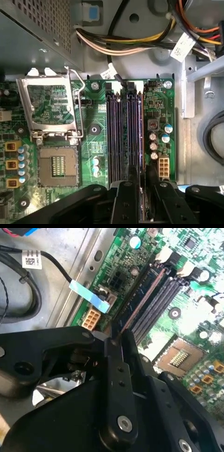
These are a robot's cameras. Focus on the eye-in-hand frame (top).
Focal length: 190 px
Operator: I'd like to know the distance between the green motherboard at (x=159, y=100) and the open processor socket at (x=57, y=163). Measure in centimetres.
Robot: About 12.1 centimetres
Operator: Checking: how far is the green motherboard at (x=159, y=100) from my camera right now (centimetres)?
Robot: About 18.3 centimetres
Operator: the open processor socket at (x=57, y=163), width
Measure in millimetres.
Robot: About 40 millimetres
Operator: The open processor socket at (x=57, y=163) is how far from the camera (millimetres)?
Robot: About 185 millimetres
